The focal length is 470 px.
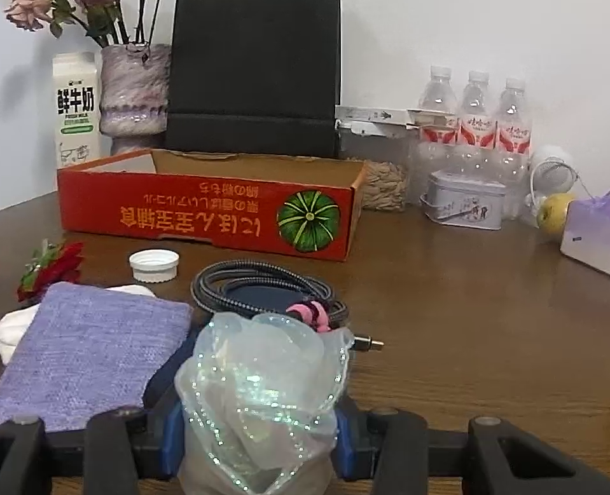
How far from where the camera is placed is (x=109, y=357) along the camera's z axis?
230 mm

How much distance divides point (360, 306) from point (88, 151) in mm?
535

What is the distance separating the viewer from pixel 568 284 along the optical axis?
435 mm

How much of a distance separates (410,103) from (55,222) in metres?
0.556

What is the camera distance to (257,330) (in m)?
0.120

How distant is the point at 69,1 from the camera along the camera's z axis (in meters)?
0.660

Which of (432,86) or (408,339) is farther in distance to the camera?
(432,86)

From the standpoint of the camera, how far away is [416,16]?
68.3 cm

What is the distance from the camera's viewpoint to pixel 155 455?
0.278 feet

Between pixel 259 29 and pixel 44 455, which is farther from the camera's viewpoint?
pixel 259 29

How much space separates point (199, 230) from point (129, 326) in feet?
0.696

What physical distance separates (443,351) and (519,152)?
49.6 centimetres

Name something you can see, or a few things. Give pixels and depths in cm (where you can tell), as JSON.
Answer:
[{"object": "worktop", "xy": [511, 361], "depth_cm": 28.5}, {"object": "coiled braided cable", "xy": [269, 294]}]

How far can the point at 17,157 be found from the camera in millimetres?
853

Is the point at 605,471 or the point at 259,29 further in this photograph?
the point at 259,29

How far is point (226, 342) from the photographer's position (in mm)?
116

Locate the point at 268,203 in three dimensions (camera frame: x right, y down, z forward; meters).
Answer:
(-0.034, -0.041, 0.437)

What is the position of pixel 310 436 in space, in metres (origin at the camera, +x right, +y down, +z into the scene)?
(0.002, 0.043, 0.102)
